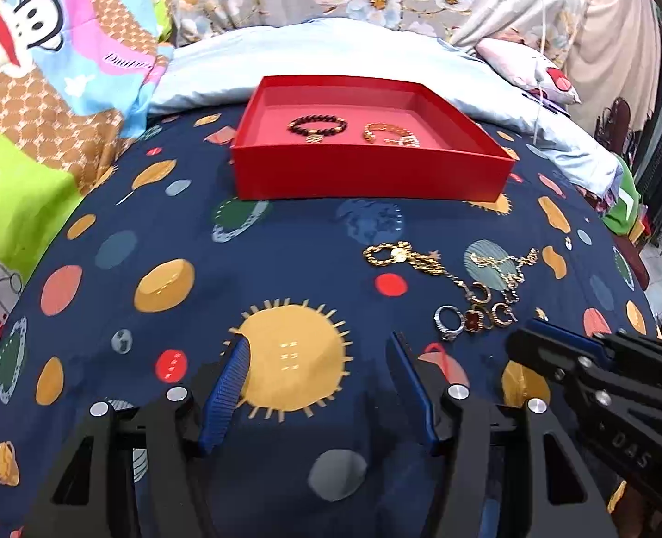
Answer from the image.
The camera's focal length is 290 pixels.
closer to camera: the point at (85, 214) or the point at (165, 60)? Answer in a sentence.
Pretty sure it's the point at (85, 214).
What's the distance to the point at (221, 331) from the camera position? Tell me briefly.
About 147 mm.
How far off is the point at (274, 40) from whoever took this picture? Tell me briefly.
Looks like 663 mm.
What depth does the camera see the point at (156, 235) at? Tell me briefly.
189 mm, roughly.
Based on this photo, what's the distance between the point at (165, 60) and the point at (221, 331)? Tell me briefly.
Around 664 mm.
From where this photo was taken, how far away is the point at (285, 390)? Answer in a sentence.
It's 131 mm away.
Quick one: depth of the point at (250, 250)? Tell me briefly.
Approximately 185 mm.
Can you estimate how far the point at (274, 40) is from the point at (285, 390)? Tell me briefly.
~949 mm
